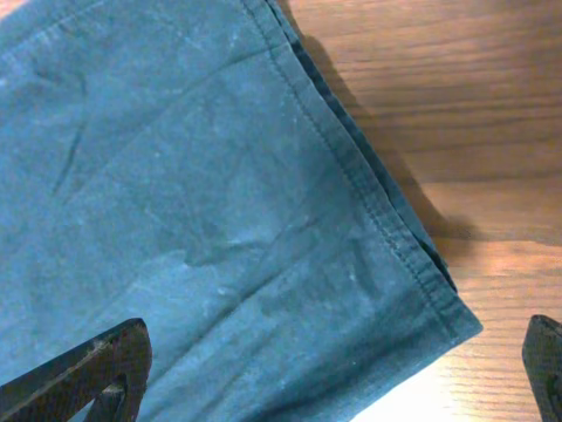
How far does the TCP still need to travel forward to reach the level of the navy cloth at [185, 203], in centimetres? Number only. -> 12.3
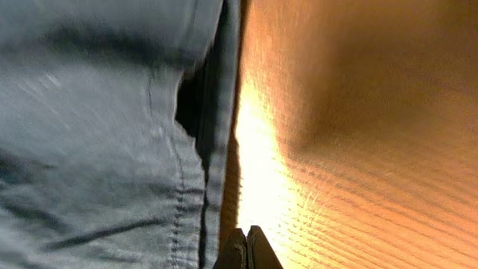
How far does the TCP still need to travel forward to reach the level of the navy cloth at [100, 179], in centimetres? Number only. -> 5.4
